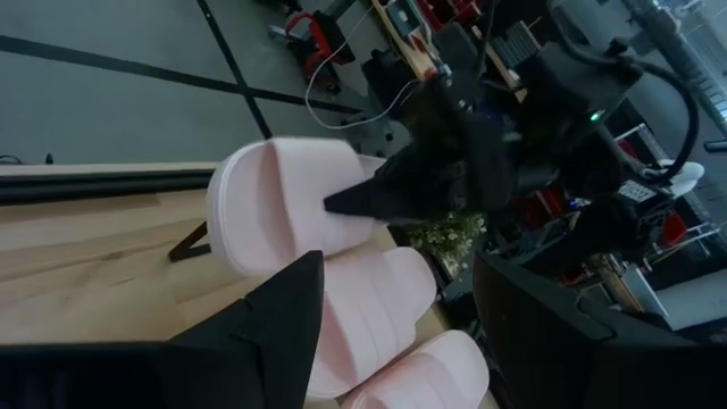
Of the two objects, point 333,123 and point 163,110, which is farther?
point 333,123

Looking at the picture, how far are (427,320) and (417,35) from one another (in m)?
1.908

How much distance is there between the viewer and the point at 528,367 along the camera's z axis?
0.077 m

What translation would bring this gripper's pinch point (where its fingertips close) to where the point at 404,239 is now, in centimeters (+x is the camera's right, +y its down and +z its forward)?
(5.6, 3.4, 51.8)

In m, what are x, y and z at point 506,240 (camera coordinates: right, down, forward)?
(1.372, 0.316, 3.590)

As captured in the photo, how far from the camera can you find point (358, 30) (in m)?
2.915

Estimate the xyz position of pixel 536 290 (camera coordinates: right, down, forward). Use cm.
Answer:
(3.6, 1.7, 7.8)

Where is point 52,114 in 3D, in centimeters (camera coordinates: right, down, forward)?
(-107.1, -32.1, 124.4)

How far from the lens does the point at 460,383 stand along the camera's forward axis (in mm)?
371

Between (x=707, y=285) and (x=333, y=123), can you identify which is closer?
(x=333, y=123)

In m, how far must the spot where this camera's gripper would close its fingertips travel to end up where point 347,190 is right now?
0.184

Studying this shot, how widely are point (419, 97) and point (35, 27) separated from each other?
176.5cm

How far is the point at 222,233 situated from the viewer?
0.769 ft

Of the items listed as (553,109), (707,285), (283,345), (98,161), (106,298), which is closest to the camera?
(283,345)

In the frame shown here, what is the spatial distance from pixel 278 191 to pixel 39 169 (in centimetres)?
25.3

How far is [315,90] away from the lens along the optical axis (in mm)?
2696

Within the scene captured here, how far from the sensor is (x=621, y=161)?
35.7 cm

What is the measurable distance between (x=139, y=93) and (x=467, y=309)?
157.5cm

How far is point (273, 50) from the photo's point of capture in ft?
8.399

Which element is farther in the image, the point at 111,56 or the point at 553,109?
the point at 111,56

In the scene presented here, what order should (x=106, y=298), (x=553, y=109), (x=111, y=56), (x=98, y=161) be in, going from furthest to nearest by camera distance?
1. (x=111, y=56)
2. (x=98, y=161)
3. (x=106, y=298)
4. (x=553, y=109)

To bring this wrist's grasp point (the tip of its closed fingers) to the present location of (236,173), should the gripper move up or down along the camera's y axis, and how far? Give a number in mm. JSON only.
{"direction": "up", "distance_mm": 43}

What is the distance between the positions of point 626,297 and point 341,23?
105.40 inches

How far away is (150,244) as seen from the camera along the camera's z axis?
39.4cm

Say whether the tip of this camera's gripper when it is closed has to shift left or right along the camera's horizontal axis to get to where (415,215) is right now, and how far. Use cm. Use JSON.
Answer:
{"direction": "right", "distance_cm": 2.8}

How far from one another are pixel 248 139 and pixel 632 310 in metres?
2.276

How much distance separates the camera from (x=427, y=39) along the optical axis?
7.287 feet
